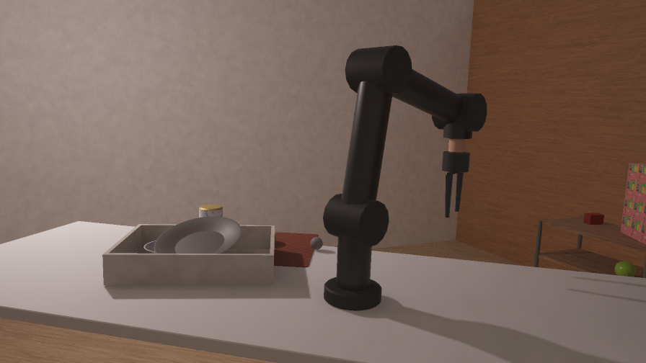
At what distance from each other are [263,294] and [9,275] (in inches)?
25.20

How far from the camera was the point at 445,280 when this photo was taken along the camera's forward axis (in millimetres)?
1259

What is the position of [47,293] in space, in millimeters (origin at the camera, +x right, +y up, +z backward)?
(-622, -253, -1087)

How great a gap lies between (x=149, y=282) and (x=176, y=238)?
203 millimetres

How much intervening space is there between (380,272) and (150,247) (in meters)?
0.645

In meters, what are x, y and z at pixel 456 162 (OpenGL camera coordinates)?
(0.358, 0.051, -1.297)

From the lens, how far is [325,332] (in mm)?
943

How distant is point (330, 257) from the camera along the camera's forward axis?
1422 mm

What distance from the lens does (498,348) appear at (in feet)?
2.952

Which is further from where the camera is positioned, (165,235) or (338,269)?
(165,235)

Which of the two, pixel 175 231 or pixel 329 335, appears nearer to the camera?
pixel 329 335

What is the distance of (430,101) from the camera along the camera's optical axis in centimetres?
116.5

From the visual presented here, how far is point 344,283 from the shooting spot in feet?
3.521

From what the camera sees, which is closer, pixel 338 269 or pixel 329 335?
pixel 329 335

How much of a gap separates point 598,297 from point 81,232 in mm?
1535

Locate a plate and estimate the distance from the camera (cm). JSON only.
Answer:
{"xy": [200, 236], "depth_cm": 133.9}

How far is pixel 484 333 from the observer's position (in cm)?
96.0

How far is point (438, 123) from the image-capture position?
1317 mm
